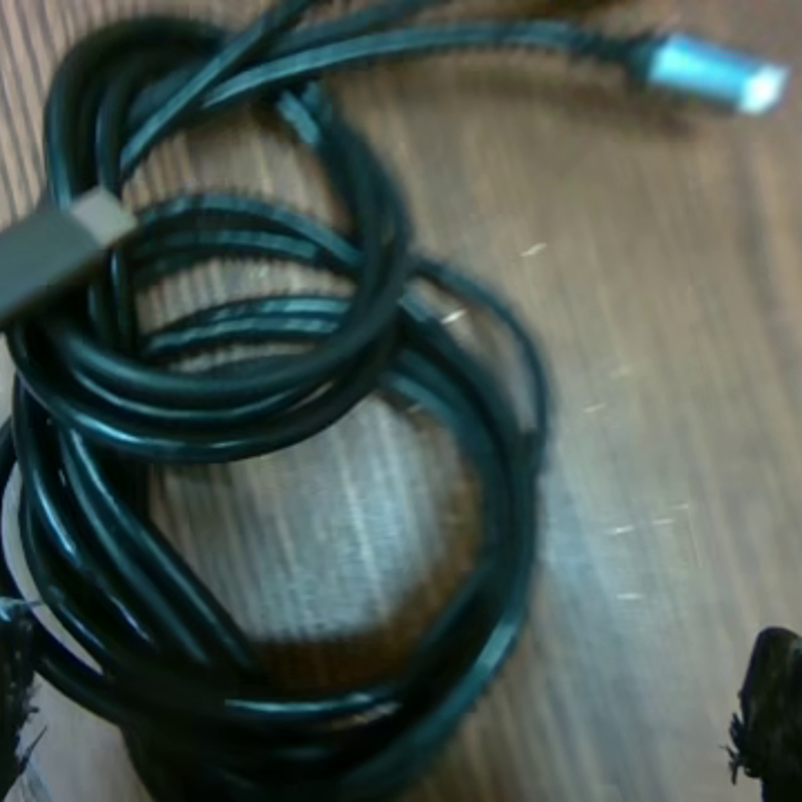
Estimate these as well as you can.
remaining stroke from the fingertips to the silver-tipped plug (cm): 8.9
the silver-tipped plug horizontal offset from tool tip (cm): right: 5.7
the silver-tipped plug vert. offset from the gripper's centerline, wrist cam (cm): up: 7.2
